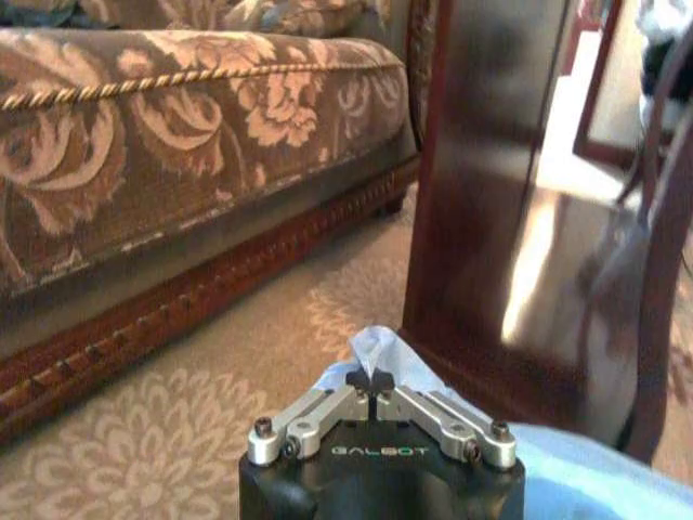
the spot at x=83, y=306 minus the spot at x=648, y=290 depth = 75 mm
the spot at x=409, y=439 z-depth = 131 mm
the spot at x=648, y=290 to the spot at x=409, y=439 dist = 517 mm
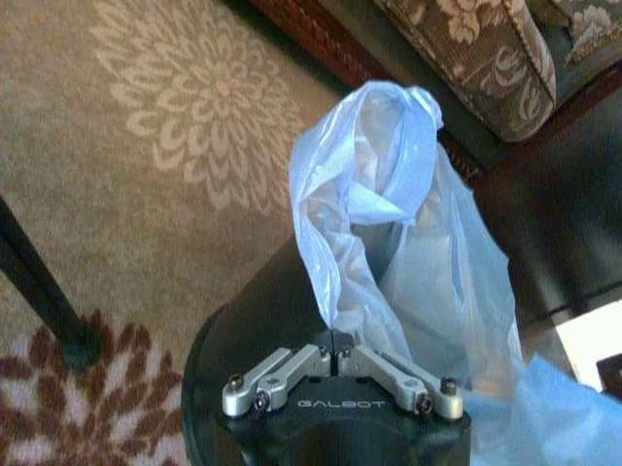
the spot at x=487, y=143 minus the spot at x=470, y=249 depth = 808 mm
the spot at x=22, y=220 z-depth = 350 mm
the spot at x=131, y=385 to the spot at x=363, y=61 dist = 759 mm
